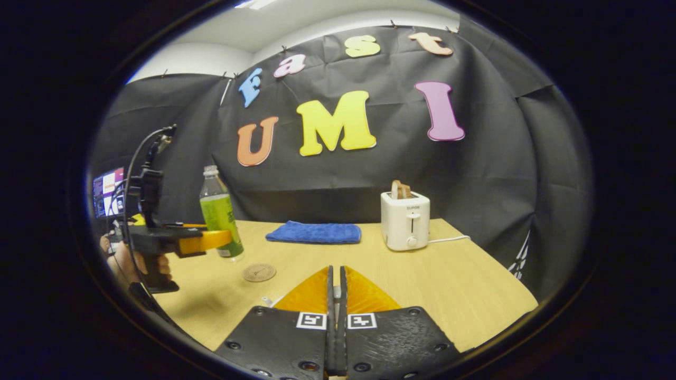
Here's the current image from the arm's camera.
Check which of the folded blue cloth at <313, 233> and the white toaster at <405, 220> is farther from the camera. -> the folded blue cloth
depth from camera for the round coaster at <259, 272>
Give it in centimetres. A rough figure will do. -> 36 cm
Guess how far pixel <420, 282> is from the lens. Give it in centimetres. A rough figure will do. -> 29 cm
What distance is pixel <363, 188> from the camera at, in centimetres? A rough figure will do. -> 68 cm
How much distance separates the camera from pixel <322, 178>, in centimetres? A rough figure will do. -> 73 cm
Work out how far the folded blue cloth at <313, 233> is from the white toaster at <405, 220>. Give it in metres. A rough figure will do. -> 0.34 m
